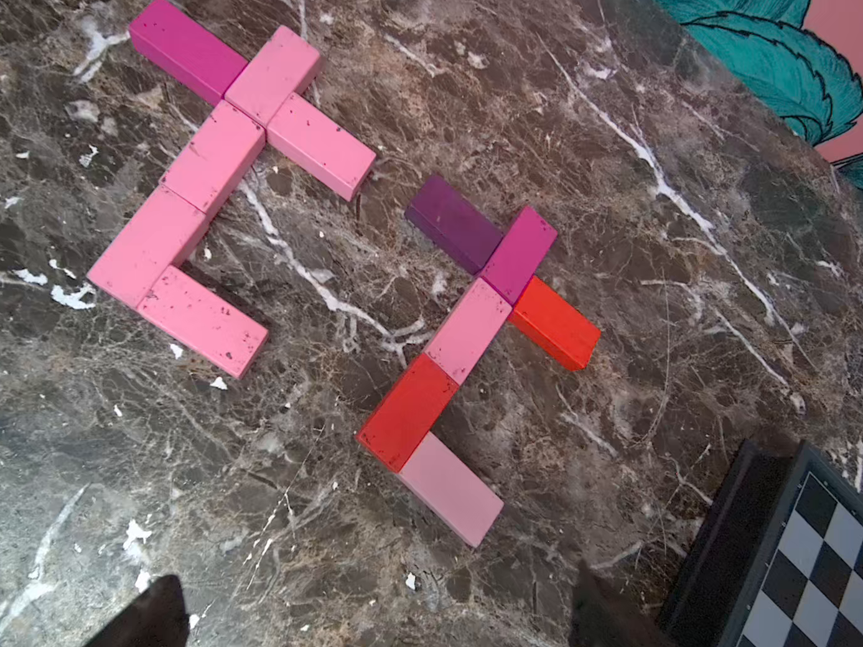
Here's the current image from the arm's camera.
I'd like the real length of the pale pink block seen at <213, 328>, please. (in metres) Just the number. 0.062
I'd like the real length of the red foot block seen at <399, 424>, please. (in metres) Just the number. 0.060
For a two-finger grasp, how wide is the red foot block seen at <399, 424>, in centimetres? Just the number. 3.1
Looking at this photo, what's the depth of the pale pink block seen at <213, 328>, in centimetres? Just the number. 22.2
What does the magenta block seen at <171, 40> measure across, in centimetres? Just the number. 3.2
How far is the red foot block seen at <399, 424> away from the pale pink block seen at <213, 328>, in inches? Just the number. 4.4
